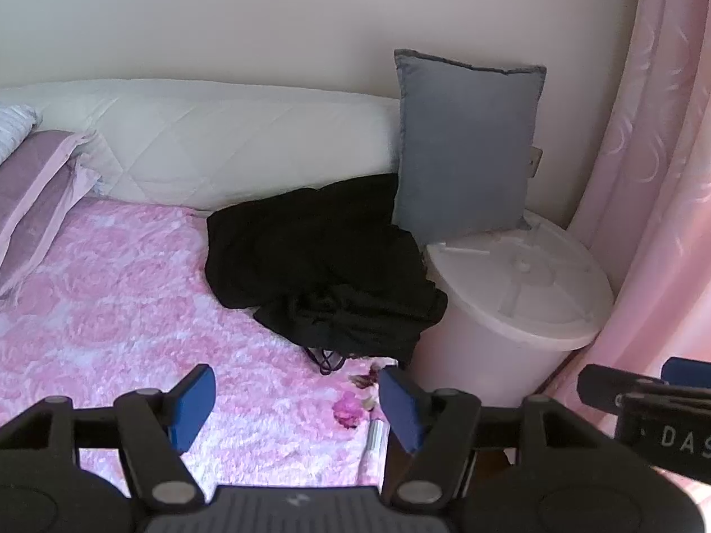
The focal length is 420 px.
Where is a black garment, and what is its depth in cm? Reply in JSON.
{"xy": [332, 276], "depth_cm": 71.1}
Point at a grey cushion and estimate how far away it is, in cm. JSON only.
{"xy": [466, 119], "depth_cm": 76.3}
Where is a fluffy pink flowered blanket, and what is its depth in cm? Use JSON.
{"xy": [117, 312], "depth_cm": 71.7}
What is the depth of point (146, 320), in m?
0.709
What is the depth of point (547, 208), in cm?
103.7
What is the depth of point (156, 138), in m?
0.897
